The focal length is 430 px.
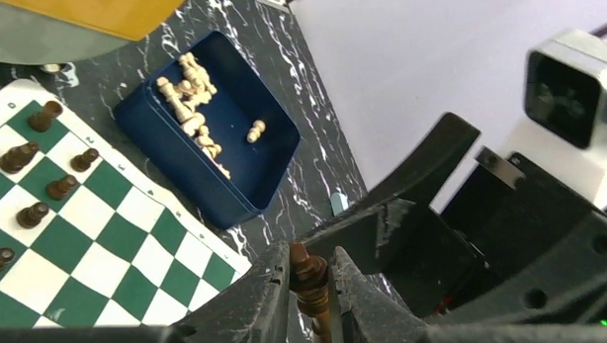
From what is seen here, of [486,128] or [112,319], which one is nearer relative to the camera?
[112,319]

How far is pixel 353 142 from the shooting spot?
878mm

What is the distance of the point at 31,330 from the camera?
0.033m

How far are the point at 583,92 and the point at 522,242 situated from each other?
0.069 meters

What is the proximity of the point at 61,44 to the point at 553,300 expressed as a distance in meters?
0.376

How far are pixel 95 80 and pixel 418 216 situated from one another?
36.4 cm

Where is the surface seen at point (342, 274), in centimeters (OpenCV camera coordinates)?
(1.0, 2.6, 10.7)

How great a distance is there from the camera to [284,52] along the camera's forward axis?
0.795m

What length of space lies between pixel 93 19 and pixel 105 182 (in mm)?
144

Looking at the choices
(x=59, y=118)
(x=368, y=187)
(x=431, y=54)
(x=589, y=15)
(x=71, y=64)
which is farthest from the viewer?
(x=368, y=187)

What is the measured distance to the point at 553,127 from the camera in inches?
7.79

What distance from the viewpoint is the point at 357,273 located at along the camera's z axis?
109 millimetres

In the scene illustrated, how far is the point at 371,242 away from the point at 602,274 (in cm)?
10.1

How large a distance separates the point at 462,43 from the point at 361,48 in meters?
0.192

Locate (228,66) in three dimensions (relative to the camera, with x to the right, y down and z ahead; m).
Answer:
(-0.098, -0.137, 0.578)

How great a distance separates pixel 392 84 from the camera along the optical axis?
2.723ft

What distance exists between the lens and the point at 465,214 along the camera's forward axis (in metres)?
0.220

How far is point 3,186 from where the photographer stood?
33.1cm

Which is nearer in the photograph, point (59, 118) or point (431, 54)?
point (59, 118)

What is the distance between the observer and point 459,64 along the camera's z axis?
766mm

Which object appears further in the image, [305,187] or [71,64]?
[305,187]

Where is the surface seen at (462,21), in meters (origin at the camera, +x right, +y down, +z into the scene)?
(0.279, -0.263, 0.759)

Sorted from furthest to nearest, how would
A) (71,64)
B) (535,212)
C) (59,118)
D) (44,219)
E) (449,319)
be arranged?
(71,64)
(59,118)
(44,219)
(535,212)
(449,319)
